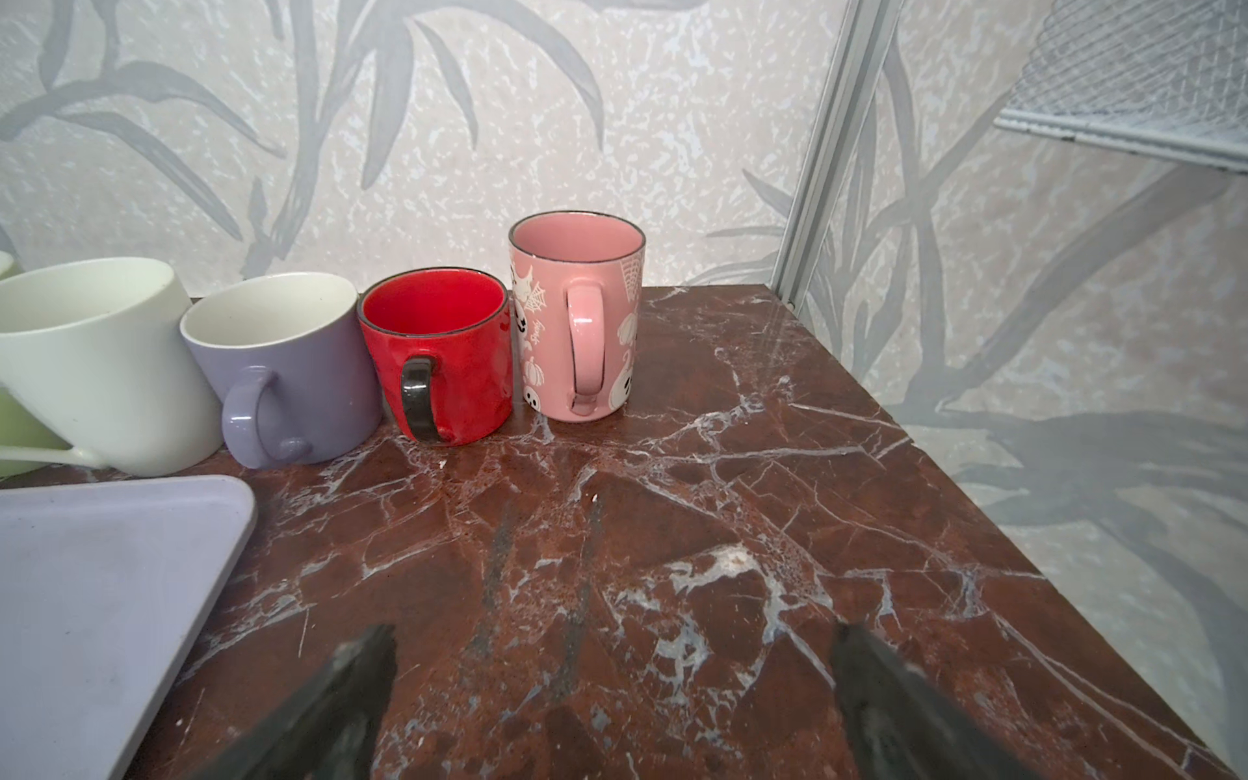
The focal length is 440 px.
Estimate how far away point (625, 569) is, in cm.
23.8
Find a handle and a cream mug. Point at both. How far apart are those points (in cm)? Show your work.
Handle: at (240, 410), depth ≈ 21.2 cm
Cream mug: at (97, 364), depth ≈ 21.2 cm
Offset in the image plane ≈ 7.3 cm
Depth offset = 21.2 − 21.2 = 0.0 cm
Total distance = √(offset in the image plane² + depth offset²) = √(7.3² + 0.0²) = 7.3 cm
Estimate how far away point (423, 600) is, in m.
0.218
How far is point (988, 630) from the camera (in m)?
0.222
